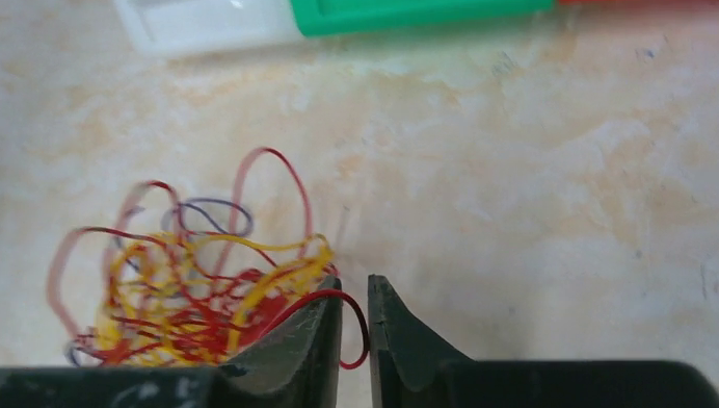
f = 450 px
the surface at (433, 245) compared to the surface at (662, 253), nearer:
the surface at (662, 253)
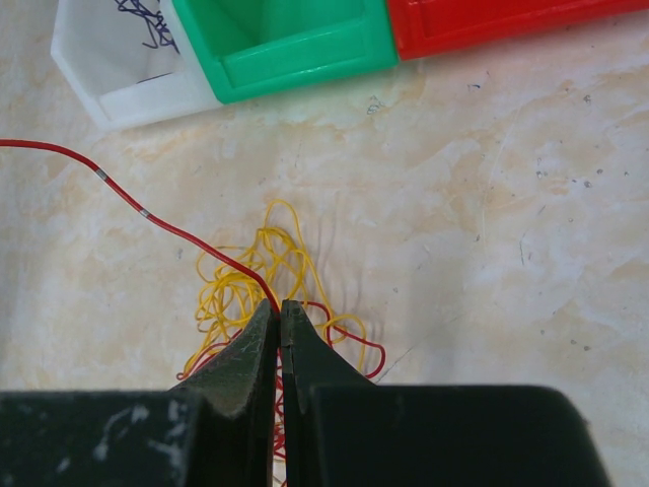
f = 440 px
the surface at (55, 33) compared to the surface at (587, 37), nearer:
the surface at (587, 37)
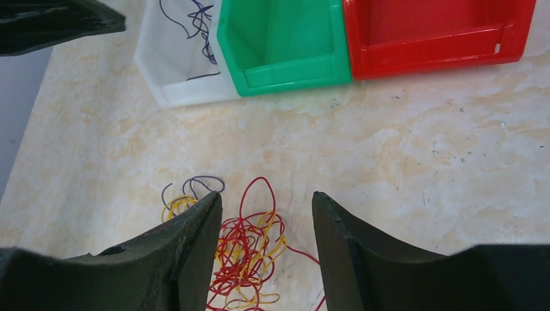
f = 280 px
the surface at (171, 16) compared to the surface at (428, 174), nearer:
the surface at (428, 174)
